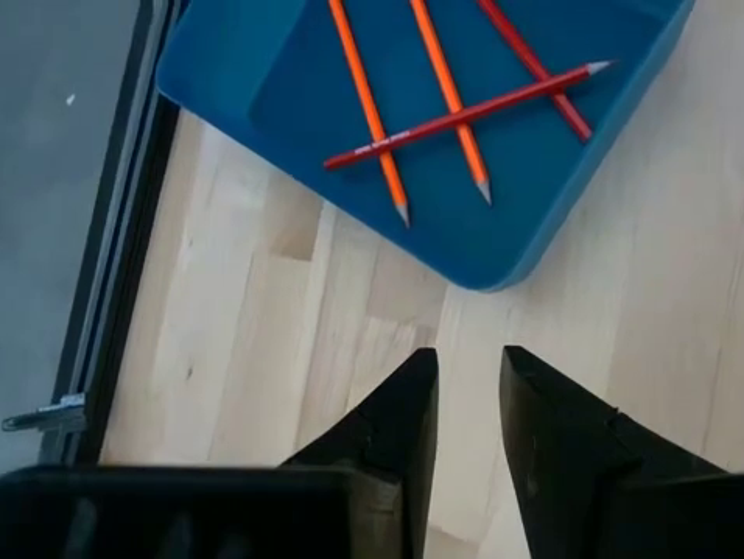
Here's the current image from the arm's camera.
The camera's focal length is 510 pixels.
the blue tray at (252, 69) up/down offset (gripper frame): up 77 mm
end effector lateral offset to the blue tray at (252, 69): left 129 mm
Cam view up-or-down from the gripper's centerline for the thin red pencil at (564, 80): up
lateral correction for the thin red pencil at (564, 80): right
